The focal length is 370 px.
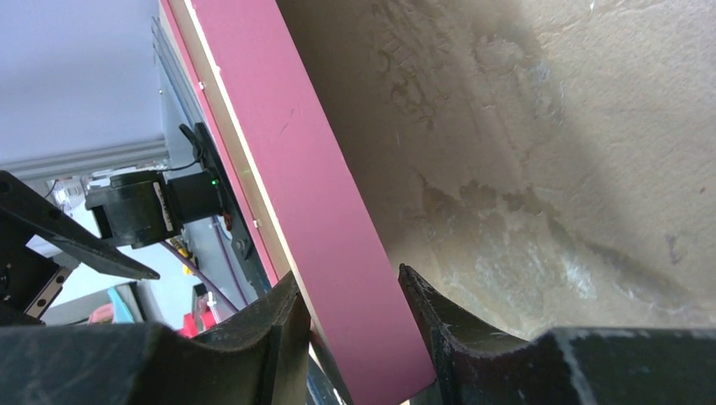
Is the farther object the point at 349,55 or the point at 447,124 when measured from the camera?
the point at 349,55

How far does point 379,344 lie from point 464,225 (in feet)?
0.354

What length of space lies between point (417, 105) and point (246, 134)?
0.372 ft

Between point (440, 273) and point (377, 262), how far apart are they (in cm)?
12.5

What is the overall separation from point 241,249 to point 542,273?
0.429 m

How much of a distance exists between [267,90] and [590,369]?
8.5cm

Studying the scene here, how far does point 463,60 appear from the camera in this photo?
0.153 m

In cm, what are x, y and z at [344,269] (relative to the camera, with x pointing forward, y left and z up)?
(8.7, 0.5, -1.5)

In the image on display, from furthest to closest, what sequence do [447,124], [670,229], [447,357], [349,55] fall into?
[349,55], [447,124], [670,229], [447,357]

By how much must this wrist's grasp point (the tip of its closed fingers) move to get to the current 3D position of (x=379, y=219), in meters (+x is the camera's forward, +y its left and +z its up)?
(0.087, -0.011, 0.018)

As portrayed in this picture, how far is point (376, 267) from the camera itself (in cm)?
8.8

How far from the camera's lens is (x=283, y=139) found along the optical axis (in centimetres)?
8.9

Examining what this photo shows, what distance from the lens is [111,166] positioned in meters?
0.722

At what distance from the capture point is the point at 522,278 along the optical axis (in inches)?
6.39

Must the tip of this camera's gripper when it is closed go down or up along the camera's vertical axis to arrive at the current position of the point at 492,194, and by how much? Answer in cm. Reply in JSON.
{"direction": "up", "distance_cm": 3.2}

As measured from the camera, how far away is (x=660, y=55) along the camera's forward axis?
10.2 centimetres

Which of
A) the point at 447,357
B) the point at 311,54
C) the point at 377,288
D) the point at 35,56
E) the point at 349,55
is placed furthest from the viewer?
the point at 35,56

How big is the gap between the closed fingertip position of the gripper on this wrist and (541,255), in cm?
7.5

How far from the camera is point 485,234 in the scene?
17.1 centimetres

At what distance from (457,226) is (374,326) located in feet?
0.361

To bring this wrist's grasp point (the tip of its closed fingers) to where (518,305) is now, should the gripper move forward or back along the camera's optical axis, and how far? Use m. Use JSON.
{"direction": "forward", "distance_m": 0.020}

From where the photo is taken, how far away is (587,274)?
0.138 m

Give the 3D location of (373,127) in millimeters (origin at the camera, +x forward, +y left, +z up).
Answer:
(213, -5, 46)

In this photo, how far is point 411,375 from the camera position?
8.4cm

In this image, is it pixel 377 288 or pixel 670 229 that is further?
pixel 670 229

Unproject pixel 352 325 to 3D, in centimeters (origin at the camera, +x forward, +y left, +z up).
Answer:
(8.4, 0.3, -2.7)

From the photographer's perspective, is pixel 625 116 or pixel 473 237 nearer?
pixel 625 116
